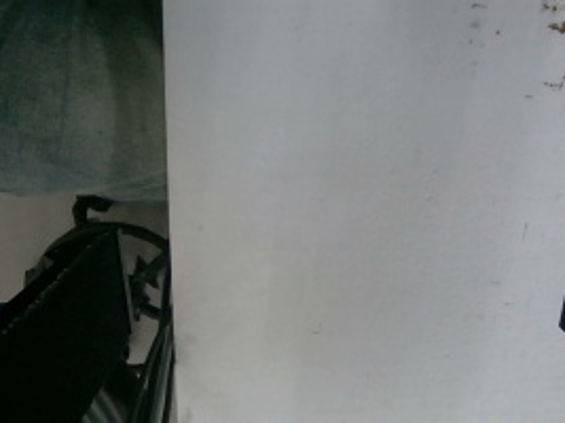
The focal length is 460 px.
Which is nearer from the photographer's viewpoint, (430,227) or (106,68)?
(430,227)

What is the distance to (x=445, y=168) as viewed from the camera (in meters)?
0.292

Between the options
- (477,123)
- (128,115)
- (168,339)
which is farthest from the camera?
(128,115)

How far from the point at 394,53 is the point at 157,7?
0.630 ft

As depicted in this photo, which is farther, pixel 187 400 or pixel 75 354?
pixel 187 400

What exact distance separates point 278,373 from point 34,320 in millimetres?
279

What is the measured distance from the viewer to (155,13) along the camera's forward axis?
1.160 feet

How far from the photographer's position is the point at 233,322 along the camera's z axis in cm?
31.6

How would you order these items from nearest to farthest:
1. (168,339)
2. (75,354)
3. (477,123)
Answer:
(75,354) < (477,123) < (168,339)

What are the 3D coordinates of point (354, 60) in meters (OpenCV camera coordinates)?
(0.043, -0.091, 0.275)

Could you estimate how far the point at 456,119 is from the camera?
11.20 inches

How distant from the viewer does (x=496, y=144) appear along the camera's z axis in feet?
0.948

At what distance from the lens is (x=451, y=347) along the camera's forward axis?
1.062ft

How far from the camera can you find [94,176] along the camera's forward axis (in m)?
0.362

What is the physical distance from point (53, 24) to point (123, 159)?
10.4cm

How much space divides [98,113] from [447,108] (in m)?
0.241

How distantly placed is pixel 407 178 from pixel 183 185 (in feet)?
0.469

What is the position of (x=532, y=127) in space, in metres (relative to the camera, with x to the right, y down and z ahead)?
(0.159, -0.053, 0.287)

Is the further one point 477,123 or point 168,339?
point 168,339

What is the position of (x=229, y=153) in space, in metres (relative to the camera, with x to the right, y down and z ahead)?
(-0.033, -0.036, 0.288)

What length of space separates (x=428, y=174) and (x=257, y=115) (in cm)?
11.5

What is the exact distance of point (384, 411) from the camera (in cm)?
33.6

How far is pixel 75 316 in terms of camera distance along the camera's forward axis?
78 millimetres
